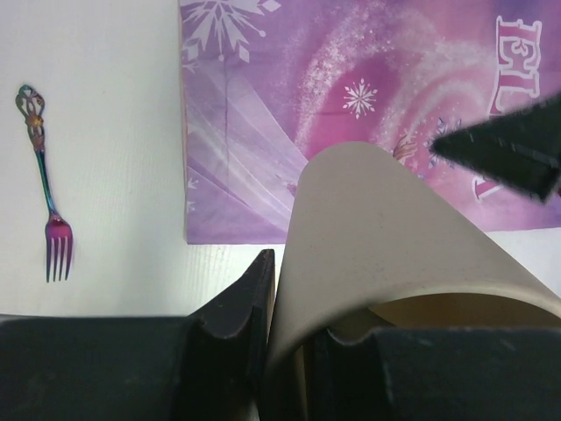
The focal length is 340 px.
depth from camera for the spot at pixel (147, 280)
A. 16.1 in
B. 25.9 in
A
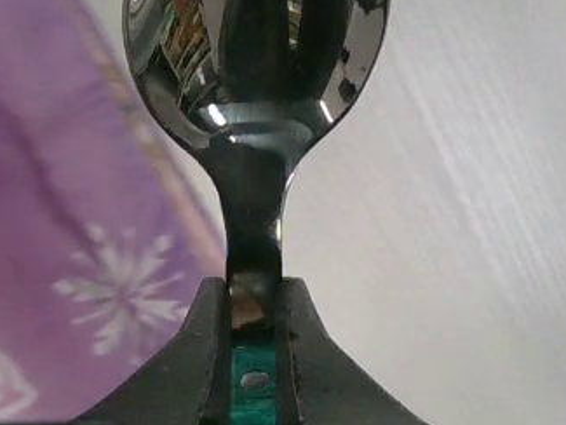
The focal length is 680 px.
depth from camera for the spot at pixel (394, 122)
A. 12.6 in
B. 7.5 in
A
